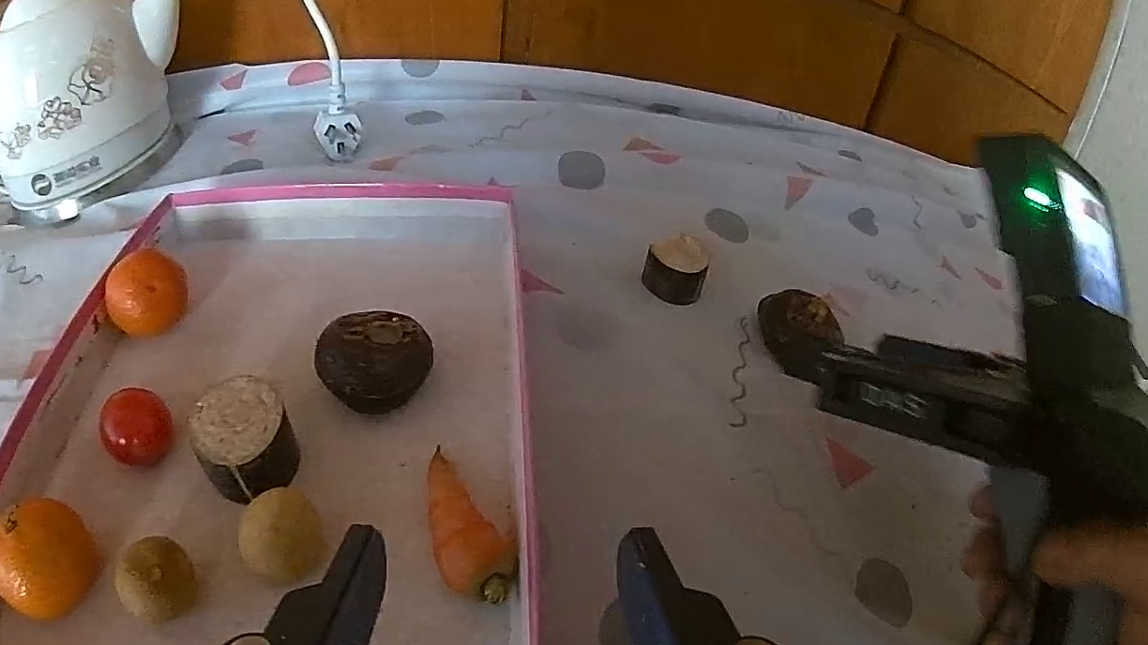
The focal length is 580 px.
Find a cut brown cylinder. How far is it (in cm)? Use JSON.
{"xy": [240, 433], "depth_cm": 16.7}
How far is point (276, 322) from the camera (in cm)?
23.8
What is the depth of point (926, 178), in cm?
45.7
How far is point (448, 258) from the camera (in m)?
0.273
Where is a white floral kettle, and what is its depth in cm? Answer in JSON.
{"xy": [73, 111], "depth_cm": 26.3}
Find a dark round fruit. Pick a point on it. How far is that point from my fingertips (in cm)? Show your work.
Where the fingertips would meet: at (497, 533), depth ≈ 13.1 cm
Dark round fruit: at (375, 356), depth ≈ 19.7 cm
Forward = object depth - fingertip depth = 19.7 - 13.1 = 6.6 cm
Right of the fingertips ≈ -4.2 cm
Down from the fingertips ≈ -4.4 cm
Straight-line distance = sqrt(forward^2 + right^2 + down^2) = sqrt(6.6^2 + (-4.2)^2 + (-4.4)^2) = 9.0 cm
